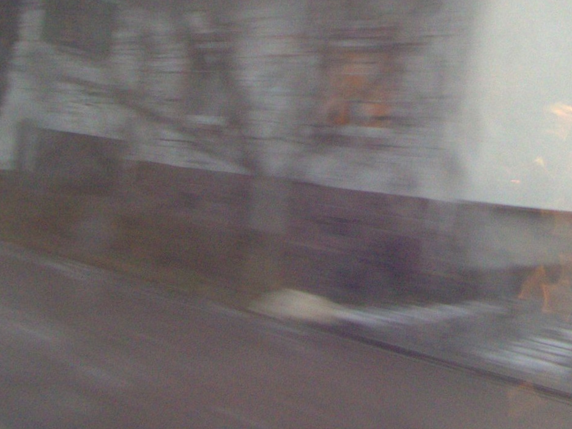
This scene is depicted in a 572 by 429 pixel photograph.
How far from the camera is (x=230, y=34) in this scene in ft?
19.7

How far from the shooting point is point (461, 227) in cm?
855

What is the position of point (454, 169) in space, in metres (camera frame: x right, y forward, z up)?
(2.48, 8.62, 0.63)

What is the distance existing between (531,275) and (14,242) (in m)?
7.80

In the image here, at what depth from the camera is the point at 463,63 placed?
8477 mm

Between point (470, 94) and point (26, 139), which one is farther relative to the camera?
point (26, 139)

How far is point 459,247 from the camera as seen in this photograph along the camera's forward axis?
8.55 metres

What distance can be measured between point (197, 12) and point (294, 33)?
0.96 meters

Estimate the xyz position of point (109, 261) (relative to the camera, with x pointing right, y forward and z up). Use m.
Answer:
(-1.95, 7.17, -0.50)

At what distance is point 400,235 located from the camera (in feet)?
30.1

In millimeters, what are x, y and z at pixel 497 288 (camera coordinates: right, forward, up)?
(3216, 8852, -1087)

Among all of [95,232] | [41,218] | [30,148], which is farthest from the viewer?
[30,148]

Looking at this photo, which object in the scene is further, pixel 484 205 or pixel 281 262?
pixel 484 205

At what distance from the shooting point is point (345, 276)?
694cm

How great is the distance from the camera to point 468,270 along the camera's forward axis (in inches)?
341

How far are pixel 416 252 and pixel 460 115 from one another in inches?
92.5

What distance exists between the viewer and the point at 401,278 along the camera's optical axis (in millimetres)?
7233

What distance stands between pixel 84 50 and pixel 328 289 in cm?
370

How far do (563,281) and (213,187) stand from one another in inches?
259

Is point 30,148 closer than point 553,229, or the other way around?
point 553,229

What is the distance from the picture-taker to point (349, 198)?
977cm

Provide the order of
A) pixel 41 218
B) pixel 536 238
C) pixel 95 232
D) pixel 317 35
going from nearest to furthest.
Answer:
pixel 317 35 < pixel 95 232 < pixel 41 218 < pixel 536 238

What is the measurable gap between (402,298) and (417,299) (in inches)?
7.7
